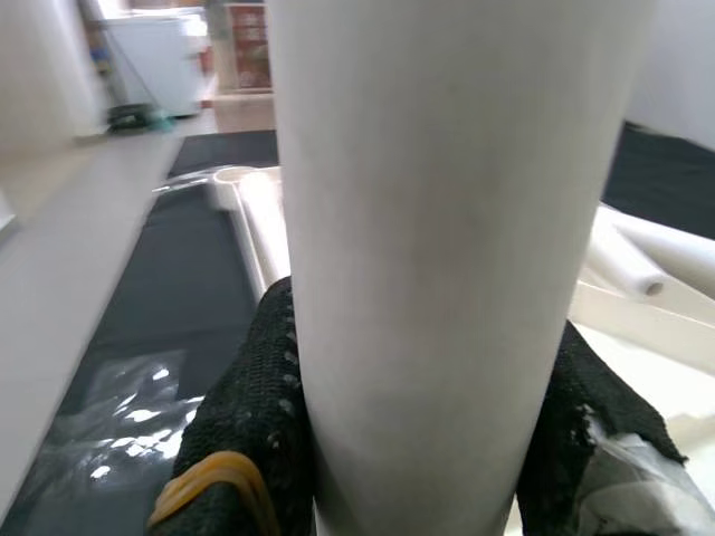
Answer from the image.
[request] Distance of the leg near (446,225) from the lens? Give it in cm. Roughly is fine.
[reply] ~5 cm
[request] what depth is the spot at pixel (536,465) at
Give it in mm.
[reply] ~62 mm
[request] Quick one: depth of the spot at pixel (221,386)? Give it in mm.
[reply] ~61 mm
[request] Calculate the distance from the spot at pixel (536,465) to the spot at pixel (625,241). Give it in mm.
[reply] ~351 mm
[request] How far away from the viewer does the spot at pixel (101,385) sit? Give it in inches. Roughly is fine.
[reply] ~12 in
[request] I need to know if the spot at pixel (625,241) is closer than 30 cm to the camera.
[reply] nope
